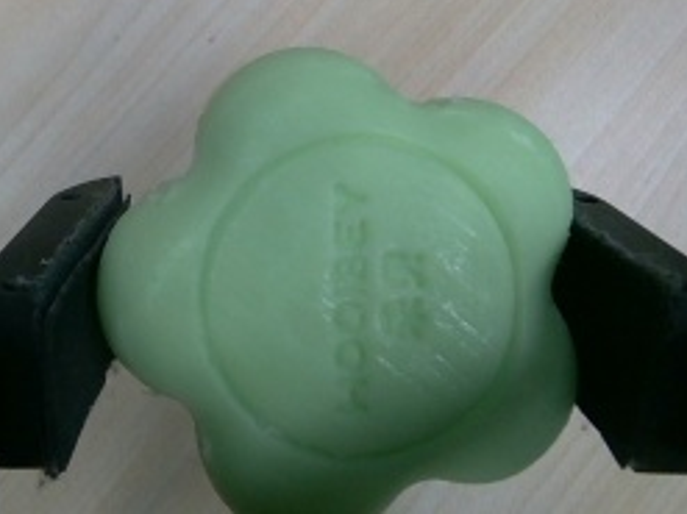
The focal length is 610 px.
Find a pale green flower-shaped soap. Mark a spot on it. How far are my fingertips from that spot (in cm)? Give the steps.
Where the fingertips would meet: at (318, 220), depth ~ 11.4 cm
Pale green flower-shaped soap: at (326, 304), depth ~ 7.0 cm
Forward = object depth - fingertip depth = 7.0 - 11.4 = -4.4 cm
Right of the fingertips ~ -0.3 cm
Down from the fingertips ~ 0.7 cm
Total distance = sqrt(forward**2 + right**2 + down**2) = sqrt((-4.4)**2 + (-0.3)**2 + 0.7**2) = 4.5 cm
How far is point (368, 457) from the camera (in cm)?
7.2
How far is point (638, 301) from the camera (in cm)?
7.1
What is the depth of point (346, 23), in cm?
16.7
